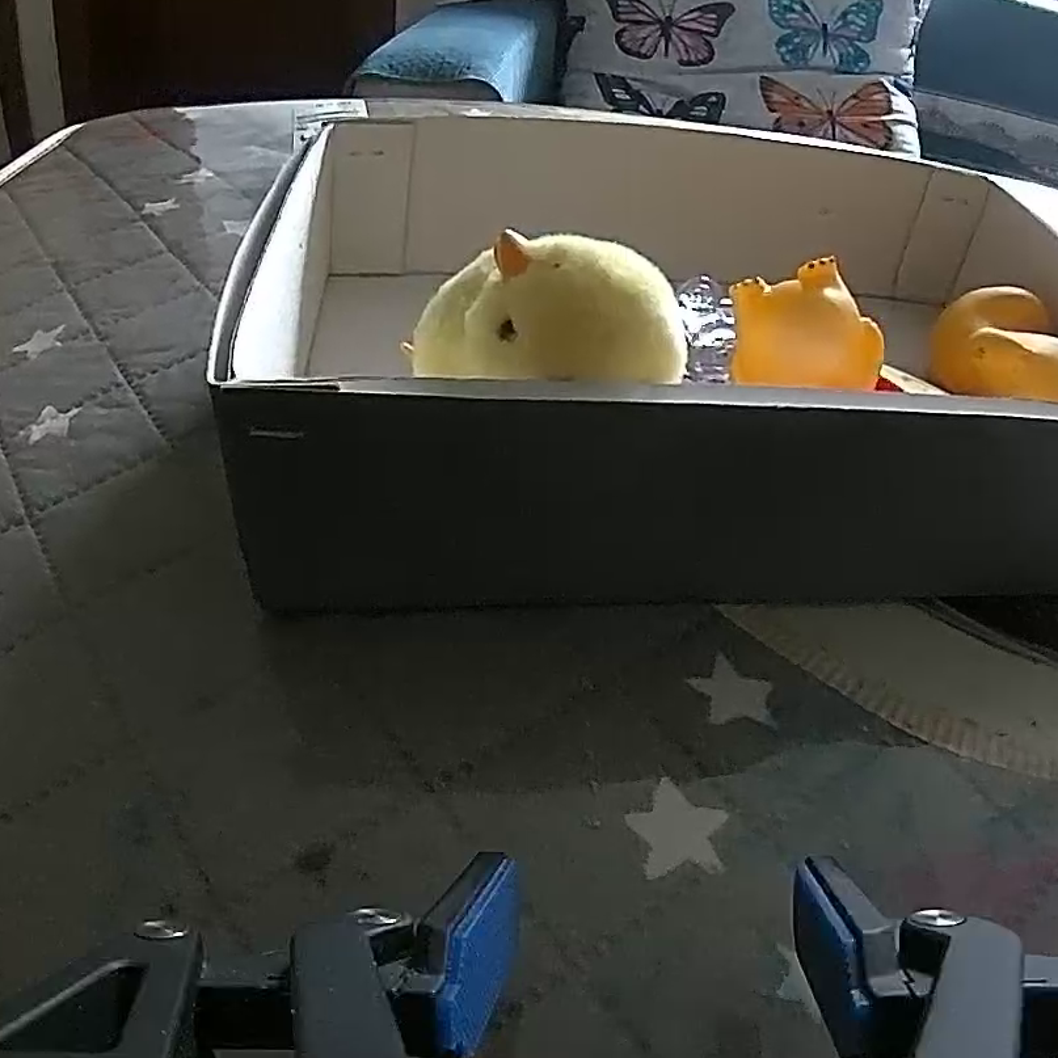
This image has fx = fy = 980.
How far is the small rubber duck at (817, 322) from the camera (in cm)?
28.2
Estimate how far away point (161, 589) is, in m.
0.24
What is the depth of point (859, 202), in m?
0.37
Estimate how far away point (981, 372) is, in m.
0.31
